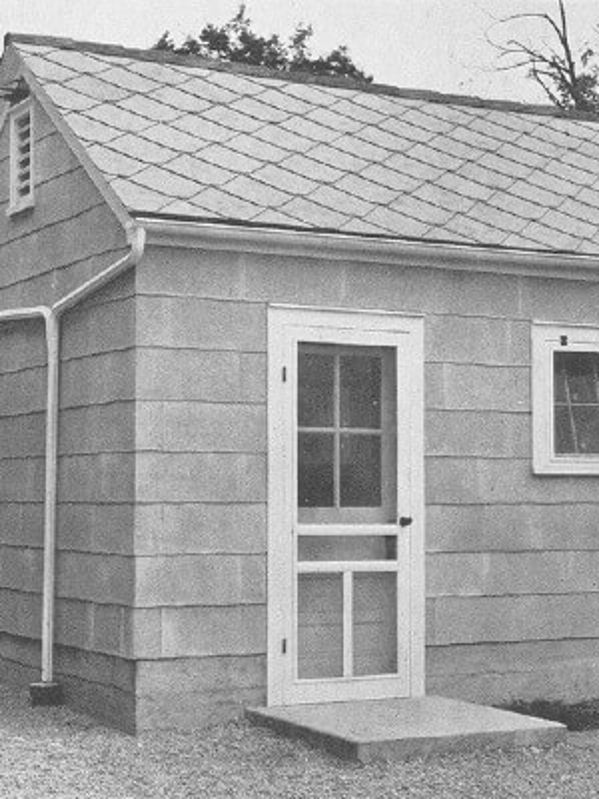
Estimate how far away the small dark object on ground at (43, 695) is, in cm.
885.9
